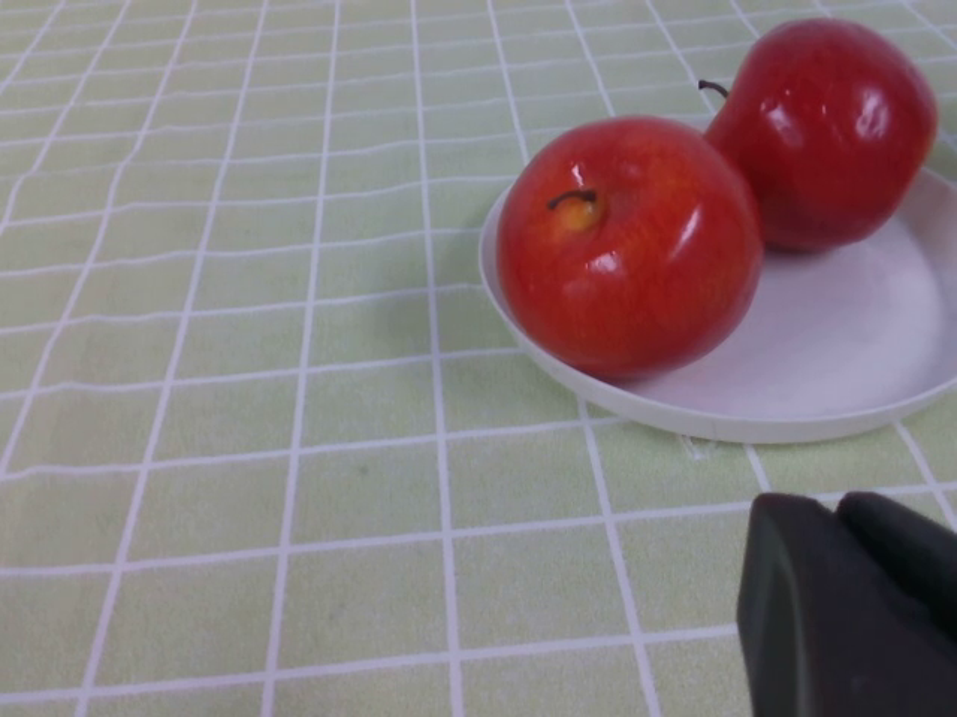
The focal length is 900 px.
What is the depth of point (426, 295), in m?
0.359
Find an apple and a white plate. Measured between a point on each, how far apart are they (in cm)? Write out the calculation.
Apple: pixel (630, 245), depth ~ 26.3 cm
White plate: pixel (842, 347), depth ~ 31.6 cm
Gap across the image ~ 8.7 cm
Depth gap = 31.6 - 26.3 = 5.3 cm
Straight-line distance = sqrt(gap across the image**2 + depth gap**2) = sqrt(8.7**2 + 5.3**2) = 10.2 cm
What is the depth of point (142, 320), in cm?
36.2
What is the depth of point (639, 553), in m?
0.261
